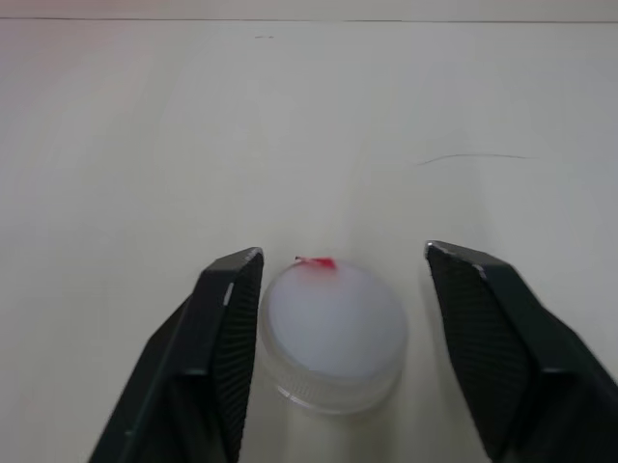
Input: Could you estimate how far the small round white cap at (333,334) is from the camera? Answer in a sentence.
Output: The depth of the small round white cap at (333,334) is 8.8 cm.
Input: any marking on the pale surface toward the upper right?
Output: A thin, dark curved line
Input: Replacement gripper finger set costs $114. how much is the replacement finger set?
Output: $114
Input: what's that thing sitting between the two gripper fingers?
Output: It looks like a round white plastic bottle cap.
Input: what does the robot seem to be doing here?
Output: It seems to be lining up its gripper to pick up a small round object from a flat surface.
